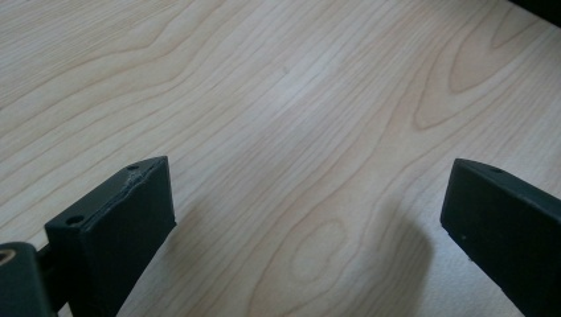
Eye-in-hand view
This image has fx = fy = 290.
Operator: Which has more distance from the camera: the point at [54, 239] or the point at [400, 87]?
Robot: the point at [400, 87]
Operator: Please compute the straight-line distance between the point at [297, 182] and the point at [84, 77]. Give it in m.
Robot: 0.105m
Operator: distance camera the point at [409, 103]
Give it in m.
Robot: 0.126m
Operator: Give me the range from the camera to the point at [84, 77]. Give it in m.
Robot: 0.126m
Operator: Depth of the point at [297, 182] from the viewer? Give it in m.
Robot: 0.109m
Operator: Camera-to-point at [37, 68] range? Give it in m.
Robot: 0.128m
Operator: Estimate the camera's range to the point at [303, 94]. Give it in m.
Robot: 0.126m
